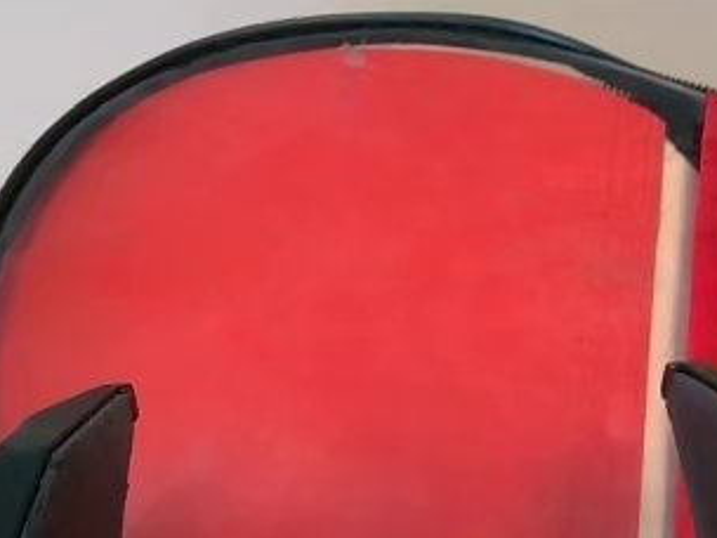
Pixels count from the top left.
### Is it point [531, 513] or point [29, 527] that's farther from the camera?
[A] point [29, 527]
[B] point [531, 513]
B

### Give the depth of point [24, 536] relative to the camera.
[A] 9 centimetres
[B] 6 centimetres
A

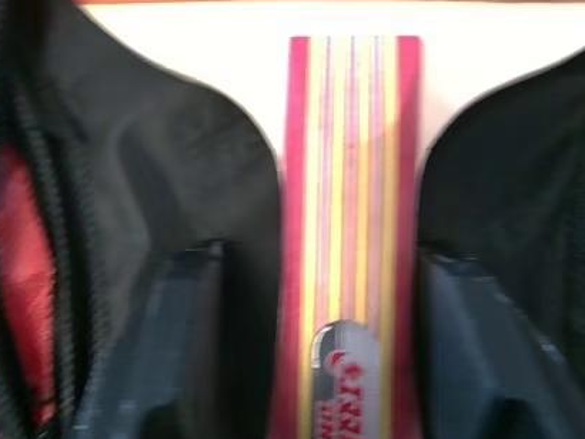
### Is it point [270, 27] or point [70, 372] that's farther from the camera?
[A] point [270, 27]
[B] point [70, 372]
B

### Give the depth of the striped wooden handle at pixel [348, 171] relative to the camera.
[A] 12 centimetres
[B] 9 centimetres
[C] 17 centimetres
[D] 24 centimetres
B

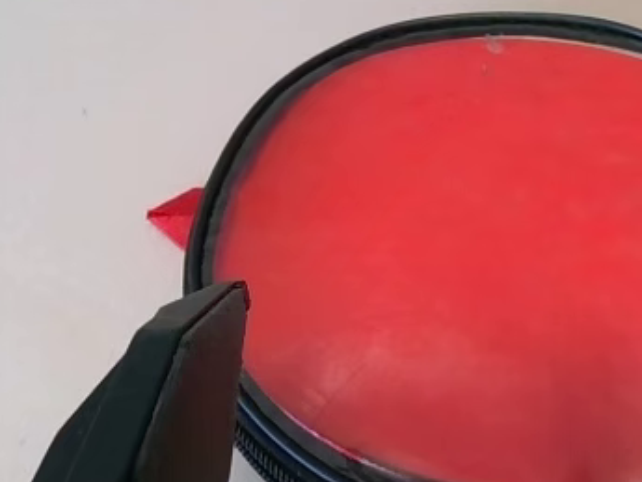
### Is it point [224, 395] or point [574, 174] that's farther from the camera?
[A] point [224, 395]
[B] point [574, 174]
B

### Give the depth of the ping-pong paddle at pixel [481, 289] relative to the camera.
[A] 18 centimetres
[B] 9 centimetres
[C] 13 centimetres
A

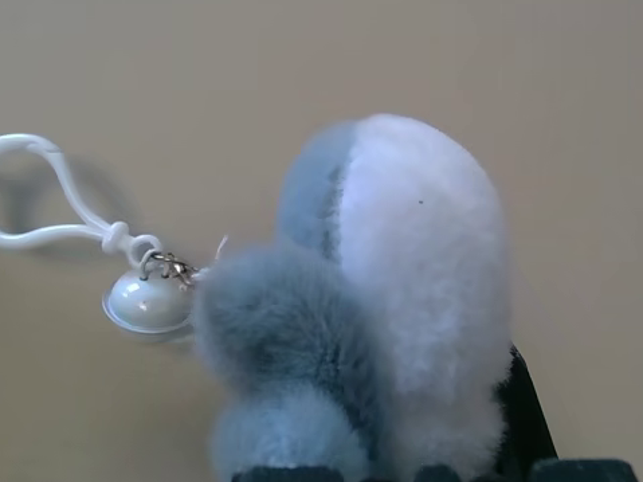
### Is it point [167, 416] or point [318, 343] that's farther from the camera?
[A] point [167, 416]
[B] point [318, 343]
A

### Give the depth of point [309, 363] relative to the camera.
[A] 18 centimetres
[B] 11 centimetres
B

